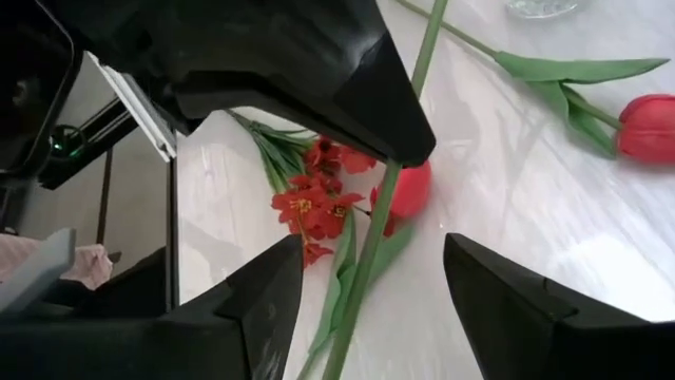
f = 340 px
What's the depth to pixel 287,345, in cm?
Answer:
Around 8.7 centimeters.
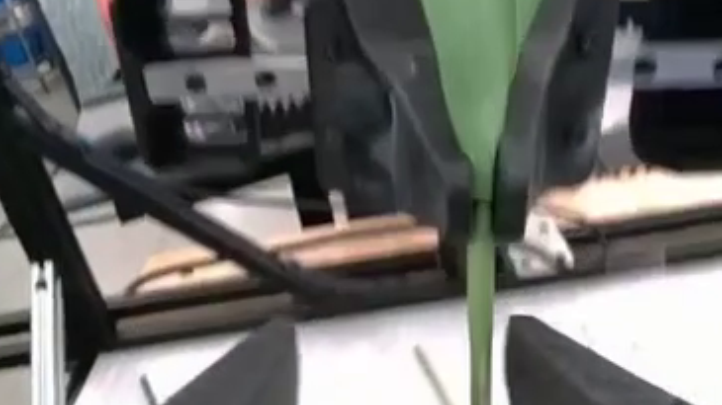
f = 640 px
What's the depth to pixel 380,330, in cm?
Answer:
Around 55.2 centimeters.
